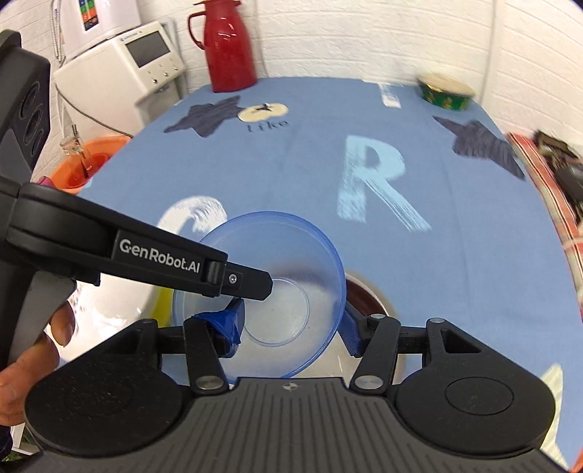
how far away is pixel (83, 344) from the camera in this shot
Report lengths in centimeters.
Close to 21.2 centimeters.
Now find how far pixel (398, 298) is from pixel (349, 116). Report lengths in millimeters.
Straight line: 390 millimeters.
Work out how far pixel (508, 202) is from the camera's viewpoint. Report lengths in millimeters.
About 310 millimeters from the camera.
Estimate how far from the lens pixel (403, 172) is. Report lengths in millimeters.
It's about 365 millimeters away.
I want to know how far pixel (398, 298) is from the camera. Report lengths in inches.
Somewhere near 9.5 inches.
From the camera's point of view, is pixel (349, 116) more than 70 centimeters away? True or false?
False.
